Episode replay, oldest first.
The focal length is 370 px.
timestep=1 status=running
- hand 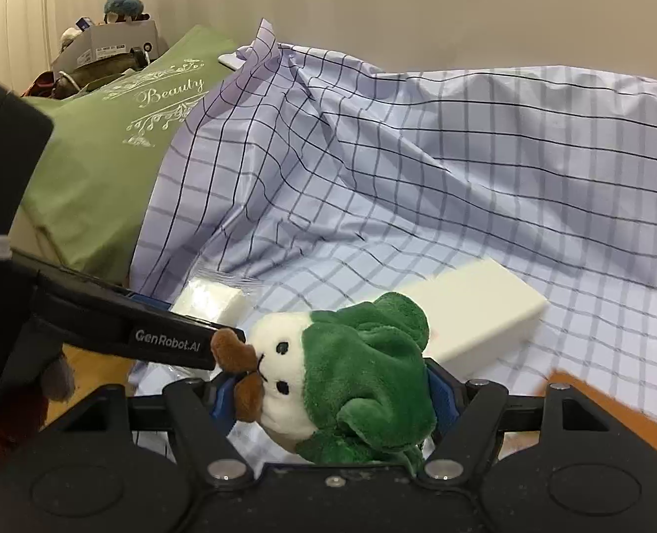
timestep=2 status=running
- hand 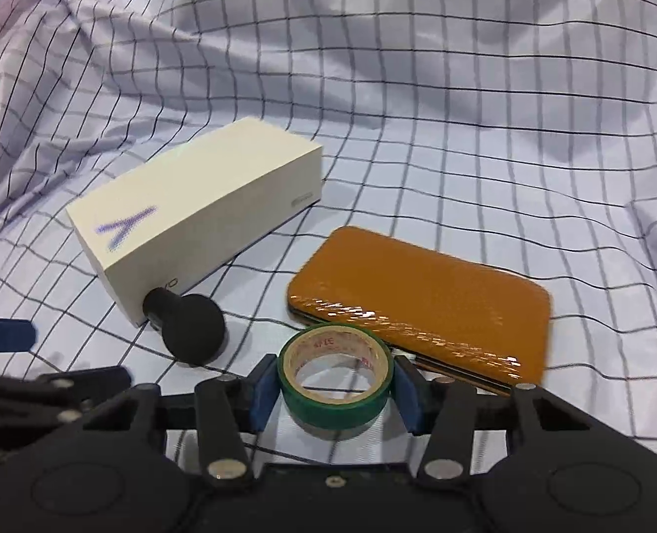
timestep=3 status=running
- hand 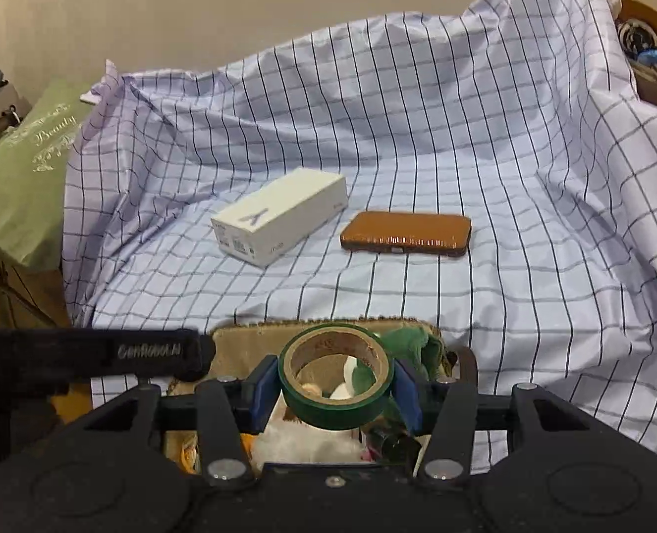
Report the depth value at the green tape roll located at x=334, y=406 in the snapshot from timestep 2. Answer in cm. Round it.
Looks like 12 cm.
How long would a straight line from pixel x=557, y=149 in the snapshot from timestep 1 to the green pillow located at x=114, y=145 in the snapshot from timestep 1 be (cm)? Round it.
55 cm
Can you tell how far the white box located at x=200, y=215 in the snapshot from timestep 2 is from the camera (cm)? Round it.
Roughly 22 cm.
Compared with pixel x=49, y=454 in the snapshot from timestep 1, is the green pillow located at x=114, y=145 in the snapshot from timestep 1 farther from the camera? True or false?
true
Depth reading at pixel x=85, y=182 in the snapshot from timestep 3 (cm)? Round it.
Roughly 50 cm.
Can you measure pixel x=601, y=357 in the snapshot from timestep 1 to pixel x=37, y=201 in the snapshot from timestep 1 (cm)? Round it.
Estimated: 66 cm.
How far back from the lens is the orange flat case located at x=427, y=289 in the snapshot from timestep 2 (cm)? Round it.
Maybe 21 cm.
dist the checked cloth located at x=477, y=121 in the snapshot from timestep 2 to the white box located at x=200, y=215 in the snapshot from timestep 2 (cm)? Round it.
Straight line: 30 cm.
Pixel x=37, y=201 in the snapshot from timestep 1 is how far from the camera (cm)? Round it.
Depth: 34 cm.
